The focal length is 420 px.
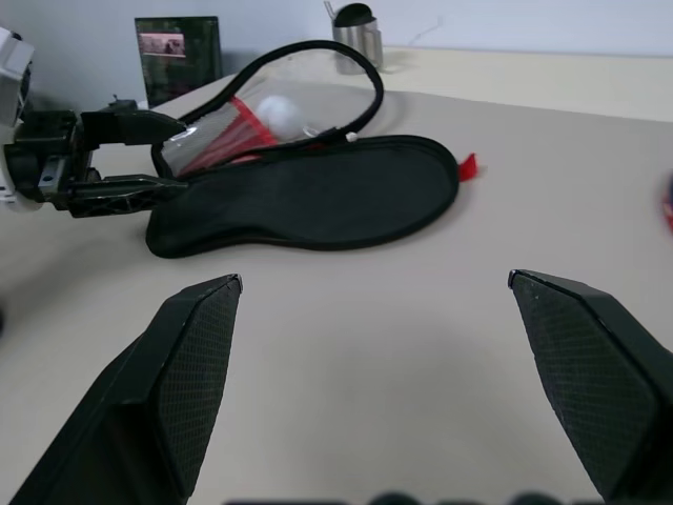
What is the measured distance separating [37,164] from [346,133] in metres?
0.266

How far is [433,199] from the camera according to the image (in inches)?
12.72

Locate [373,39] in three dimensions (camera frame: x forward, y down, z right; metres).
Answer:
(0.692, -0.355, 0.071)

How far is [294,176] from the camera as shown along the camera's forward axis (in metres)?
0.380

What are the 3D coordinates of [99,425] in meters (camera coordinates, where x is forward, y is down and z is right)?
(0.055, 0.023, -0.031)

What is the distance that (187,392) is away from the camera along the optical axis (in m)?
0.070

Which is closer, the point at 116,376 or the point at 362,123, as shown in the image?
the point at 116,376

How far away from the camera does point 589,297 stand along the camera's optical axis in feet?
0.252

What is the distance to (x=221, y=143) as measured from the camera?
44.3cm

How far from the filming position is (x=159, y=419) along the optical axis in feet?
0.199

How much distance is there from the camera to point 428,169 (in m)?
0.355

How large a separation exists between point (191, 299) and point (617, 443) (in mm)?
77

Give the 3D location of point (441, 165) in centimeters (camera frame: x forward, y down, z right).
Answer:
(35.5, -7.4, 9.4)

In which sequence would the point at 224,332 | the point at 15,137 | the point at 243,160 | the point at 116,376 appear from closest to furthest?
the point at 116,376 < the point at 224,332 < the point at 15,137 < the point at 243,160

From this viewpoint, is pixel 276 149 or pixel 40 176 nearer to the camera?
pixel 40 176

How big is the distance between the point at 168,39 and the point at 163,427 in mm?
1219

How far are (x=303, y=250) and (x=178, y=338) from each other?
0.245m

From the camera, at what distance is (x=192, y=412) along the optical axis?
2.84 inches

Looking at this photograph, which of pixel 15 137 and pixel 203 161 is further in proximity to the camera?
pixel 203 161

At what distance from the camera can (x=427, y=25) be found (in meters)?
0.775

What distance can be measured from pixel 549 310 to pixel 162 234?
308 mm

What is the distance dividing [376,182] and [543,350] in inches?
10.86

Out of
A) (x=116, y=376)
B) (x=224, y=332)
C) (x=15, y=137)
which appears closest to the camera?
(x=116, y=376)
